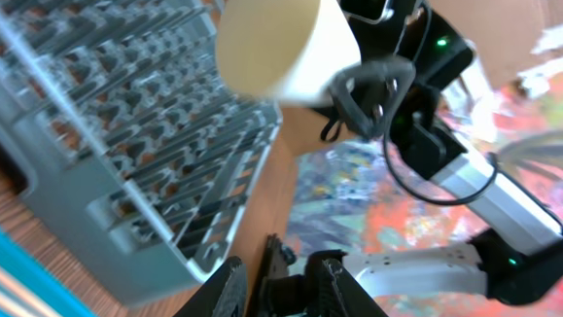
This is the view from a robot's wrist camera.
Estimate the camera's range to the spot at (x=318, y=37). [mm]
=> 162
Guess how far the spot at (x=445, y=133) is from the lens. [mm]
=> 343
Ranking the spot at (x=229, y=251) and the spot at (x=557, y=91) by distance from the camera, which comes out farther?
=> spot at (x=557, y=91)
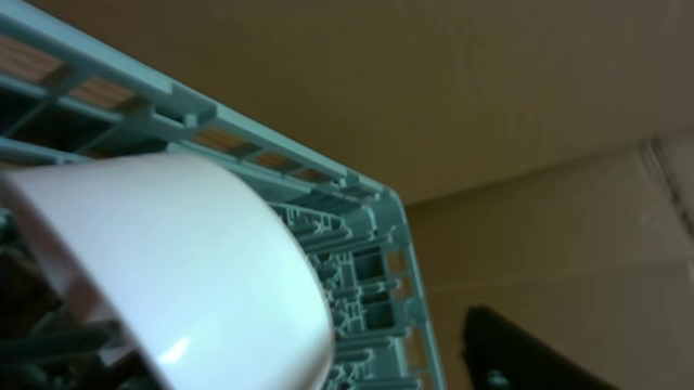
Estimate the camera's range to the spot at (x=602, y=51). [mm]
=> 344
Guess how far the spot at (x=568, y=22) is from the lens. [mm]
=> 297
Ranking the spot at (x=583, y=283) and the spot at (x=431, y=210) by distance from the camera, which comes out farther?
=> spot at (x=431, y=210)
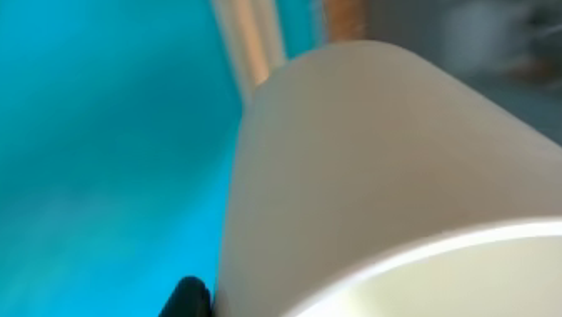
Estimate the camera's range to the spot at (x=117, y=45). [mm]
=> 186
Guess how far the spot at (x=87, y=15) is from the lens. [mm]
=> 176
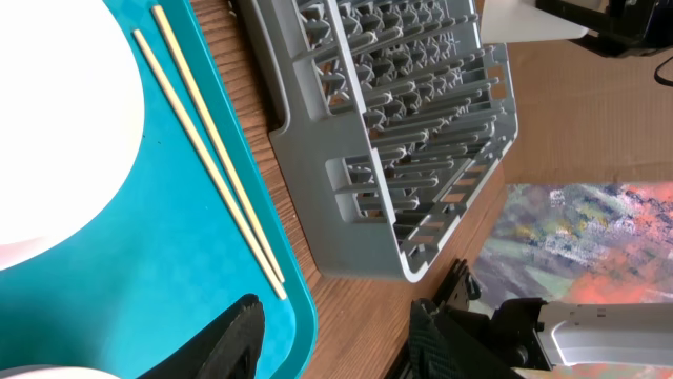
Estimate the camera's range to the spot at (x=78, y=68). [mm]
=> 165
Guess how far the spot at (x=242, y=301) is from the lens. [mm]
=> 87
